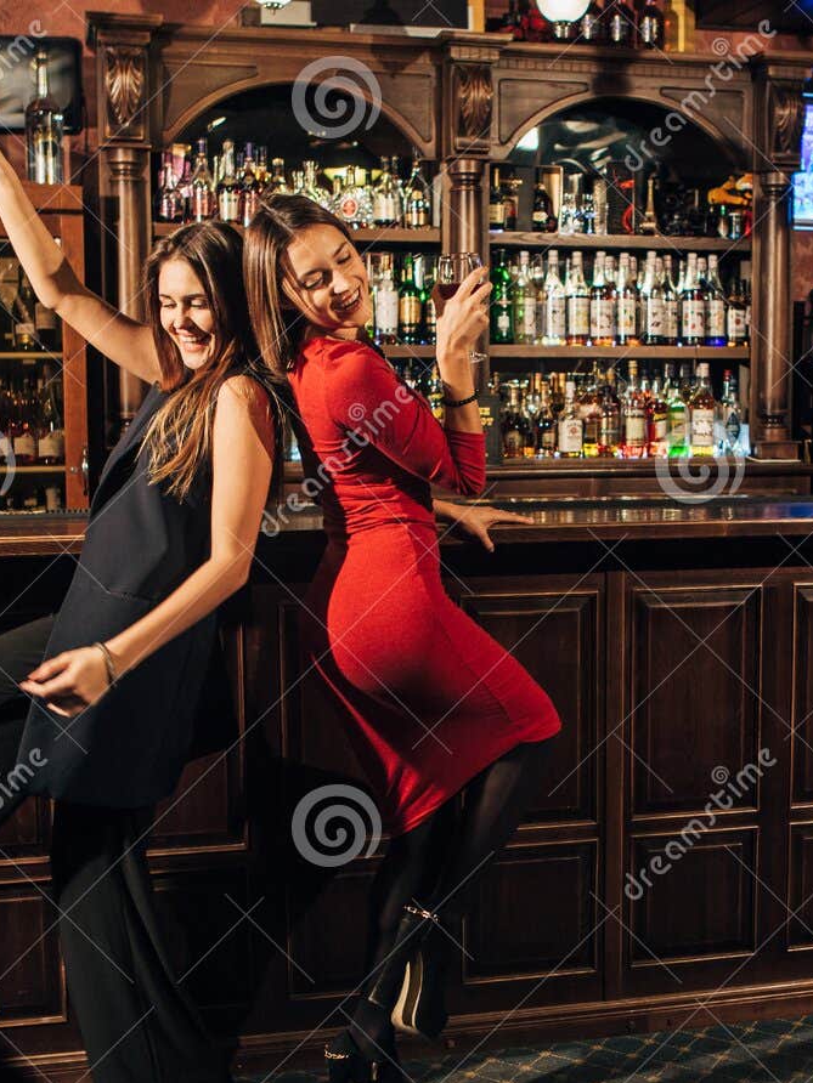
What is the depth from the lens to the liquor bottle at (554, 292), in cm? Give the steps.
Edge pixels: (556, 250), (554, 345)
Physical size across the line of sight ≈ 35.5 cm
Size in pixels = √((556 - 554)² + (345 - 250)²) = 95 px
Focal length ≈ 1660 px
Distance = focal length × physical size / size in pixels = 1660 × 35.5 / 95 = 620.3 cm
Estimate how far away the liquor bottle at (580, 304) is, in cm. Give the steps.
Edge pixels: (577, 251), (579, 345)
Physical size across the line of sight ≈ 35.4 cm
Size in pixels = √((579 - 577)² + (345 - 251)²) = 94 px
Distance = focal length × physical size / size in pixels = 1660 × 35.4 / 94 = 625.1 cm
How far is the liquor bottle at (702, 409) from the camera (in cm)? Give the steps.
Edge pixels: (702, 362), (702, 456)
Physical size across the line of sight ≈ 35.9 cm
Size in pixels = 456 - 362 = 94 px
Distance = focal length × physical size / size in pixels = 1660 × 35.9 / 94 = 634.0 cm
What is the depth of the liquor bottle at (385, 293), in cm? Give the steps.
Edge pixels: (385, 252), (386, 345)
Physical size across the line of sight ≈ 34.0 cm
Size in pixels = √((386 - 385)² + (345 - 252)²) = 93 px
Distance = focal length × physical size / size in pixels = 1660 × 34.0 / 93 = 606.9 cm
